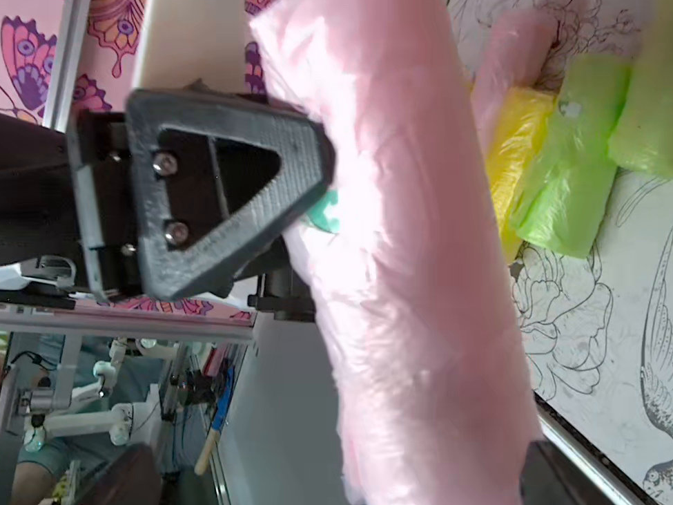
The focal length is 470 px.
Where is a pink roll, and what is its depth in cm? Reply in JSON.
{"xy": [406, 278], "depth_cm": 11.3}
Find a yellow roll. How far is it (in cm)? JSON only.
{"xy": [525, 112], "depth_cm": 37.1}
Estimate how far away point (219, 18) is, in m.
0.184
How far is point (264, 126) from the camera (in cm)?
12.4
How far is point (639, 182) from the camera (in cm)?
33.2
